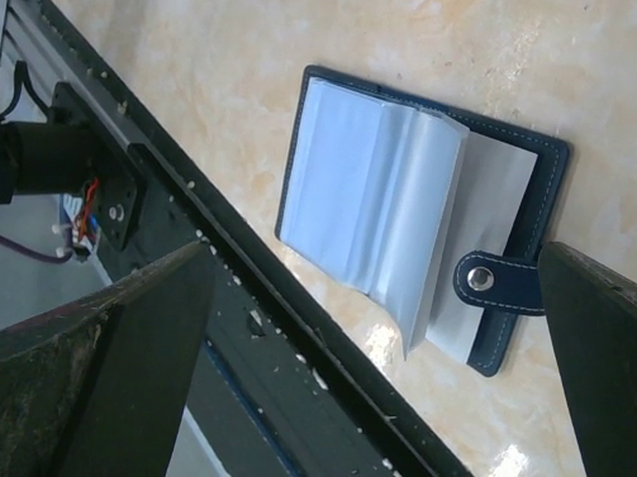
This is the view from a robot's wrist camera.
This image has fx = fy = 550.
Lateral offset direction of the card holder at (507, 300) relative to the TCP: left or right?
right
How far ahead along the tool axis is the card holder at (507, 300) from the TCP, in mm?
16 mm
